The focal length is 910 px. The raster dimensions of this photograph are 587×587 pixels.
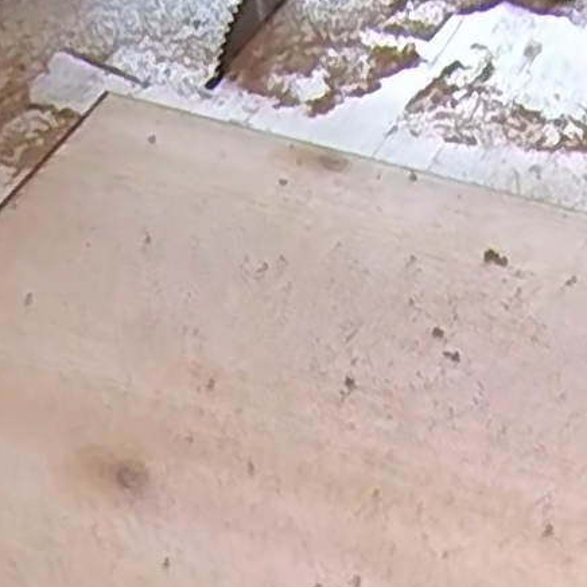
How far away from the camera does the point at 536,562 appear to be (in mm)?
438

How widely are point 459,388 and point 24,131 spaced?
41.7cm

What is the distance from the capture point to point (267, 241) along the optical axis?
58.3cm

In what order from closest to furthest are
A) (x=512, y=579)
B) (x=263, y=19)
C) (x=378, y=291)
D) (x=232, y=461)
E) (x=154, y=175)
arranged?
(x=512, y=579)
(x=232, y=461)
(x=378, y=291)
(x=154, y=175)
(x=263, y=19)

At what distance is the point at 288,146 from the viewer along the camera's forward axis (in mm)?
648

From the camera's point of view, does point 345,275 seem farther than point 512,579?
Yes

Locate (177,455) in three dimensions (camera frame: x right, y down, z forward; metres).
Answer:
(-0.063, 0.088, 0.499)

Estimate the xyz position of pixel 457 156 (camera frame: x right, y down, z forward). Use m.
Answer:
(0.118, -0.099, 0.646)

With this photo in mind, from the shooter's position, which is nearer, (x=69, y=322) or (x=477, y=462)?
(x=477, y=462)

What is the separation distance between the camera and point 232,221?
1.960 feet

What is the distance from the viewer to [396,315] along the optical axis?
54.0 cm

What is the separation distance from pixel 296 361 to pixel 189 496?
0.319 ft

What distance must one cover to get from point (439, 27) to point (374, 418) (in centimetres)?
39.1

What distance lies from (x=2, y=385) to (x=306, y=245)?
0.202 m

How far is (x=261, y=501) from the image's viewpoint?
477 millimetres

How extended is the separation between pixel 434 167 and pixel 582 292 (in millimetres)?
156

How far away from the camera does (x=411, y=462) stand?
1.574 feet

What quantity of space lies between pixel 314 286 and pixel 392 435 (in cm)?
11.3

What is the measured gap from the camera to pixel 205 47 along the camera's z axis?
0.764 meters

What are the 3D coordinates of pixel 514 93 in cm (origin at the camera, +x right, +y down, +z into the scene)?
(16.9, -15.3, 68.0)

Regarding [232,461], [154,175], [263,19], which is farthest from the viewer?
[263,19]

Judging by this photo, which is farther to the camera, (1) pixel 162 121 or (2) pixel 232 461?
(1) pixel 162 121

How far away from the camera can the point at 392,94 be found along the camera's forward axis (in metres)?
0.697
